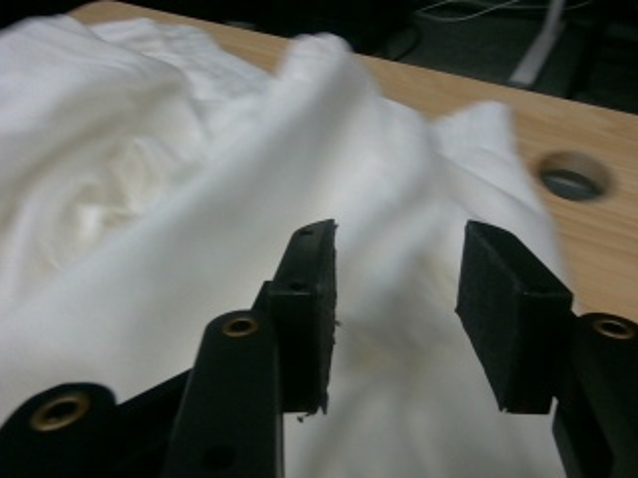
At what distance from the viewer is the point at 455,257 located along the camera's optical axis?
0.221m

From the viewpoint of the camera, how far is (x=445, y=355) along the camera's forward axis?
19.4 cm

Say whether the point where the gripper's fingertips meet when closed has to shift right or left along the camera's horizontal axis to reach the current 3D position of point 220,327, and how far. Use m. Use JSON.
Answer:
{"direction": "left", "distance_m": 0.034}

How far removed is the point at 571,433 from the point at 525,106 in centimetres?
31.0

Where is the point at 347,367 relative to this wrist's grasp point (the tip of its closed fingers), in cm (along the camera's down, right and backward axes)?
(5.1, -0.5, -8.2)

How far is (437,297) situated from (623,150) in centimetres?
18.6

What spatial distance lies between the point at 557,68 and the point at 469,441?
1.528 meters

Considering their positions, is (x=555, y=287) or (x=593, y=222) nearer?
(x=555, y=287)

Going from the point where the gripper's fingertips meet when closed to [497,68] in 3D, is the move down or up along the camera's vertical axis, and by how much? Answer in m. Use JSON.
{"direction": "up", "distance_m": 0.572}

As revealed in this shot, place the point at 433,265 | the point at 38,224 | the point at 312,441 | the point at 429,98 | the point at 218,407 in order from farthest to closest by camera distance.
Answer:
the point at 429,98 > the point at 38,224 > the point at 433,265 > the point at 312,441 > the point at 218,407

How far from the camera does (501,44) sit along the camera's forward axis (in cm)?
147.9

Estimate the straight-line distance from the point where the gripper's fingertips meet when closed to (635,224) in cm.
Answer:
20.9

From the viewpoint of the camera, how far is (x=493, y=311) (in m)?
0.083

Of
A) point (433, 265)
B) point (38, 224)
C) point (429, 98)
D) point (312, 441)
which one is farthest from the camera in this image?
point (429, 98)

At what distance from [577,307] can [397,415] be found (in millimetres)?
109

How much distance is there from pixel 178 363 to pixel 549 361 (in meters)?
0.169

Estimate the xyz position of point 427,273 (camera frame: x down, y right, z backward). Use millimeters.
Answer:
(18, 55, -216)

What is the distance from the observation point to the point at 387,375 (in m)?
0.191

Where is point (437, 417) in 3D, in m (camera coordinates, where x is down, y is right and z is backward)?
(0.076, 0.051, -0.180)

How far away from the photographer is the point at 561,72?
1.342 m

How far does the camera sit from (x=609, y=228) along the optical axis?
23.8cm

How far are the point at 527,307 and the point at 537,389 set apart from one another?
0.056ft

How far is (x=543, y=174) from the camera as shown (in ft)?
0.899

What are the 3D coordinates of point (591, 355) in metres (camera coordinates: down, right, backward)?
(0.017, 0.041, -0.061)

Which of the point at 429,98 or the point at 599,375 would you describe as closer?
the point at 599,375

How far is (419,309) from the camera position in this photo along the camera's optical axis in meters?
0.206

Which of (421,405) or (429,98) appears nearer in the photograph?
(421,405)
